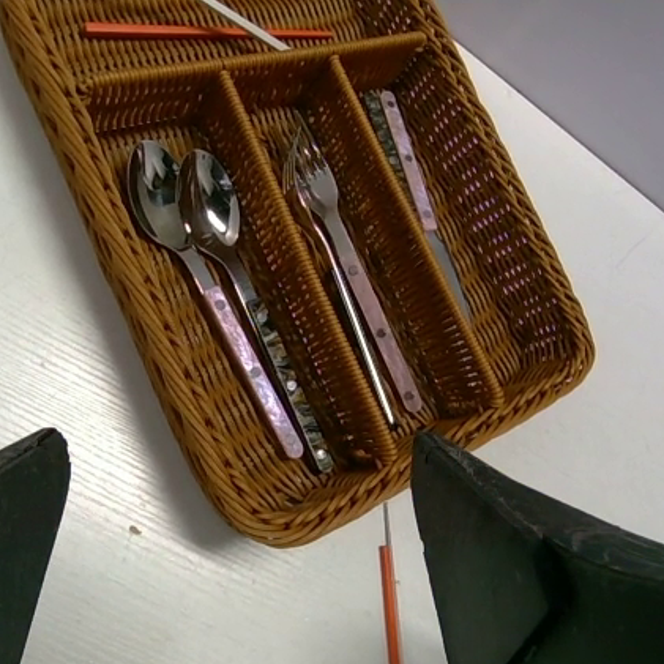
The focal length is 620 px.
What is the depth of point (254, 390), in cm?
37.5
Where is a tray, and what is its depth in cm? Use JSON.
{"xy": [231, 100], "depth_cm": 36.8}
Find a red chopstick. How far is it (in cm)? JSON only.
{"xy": [108, 30], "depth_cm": 39.4}
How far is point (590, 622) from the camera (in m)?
0.067
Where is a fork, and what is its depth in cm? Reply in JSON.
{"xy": [319, 186], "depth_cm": 42.5}
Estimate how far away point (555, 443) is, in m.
0.479
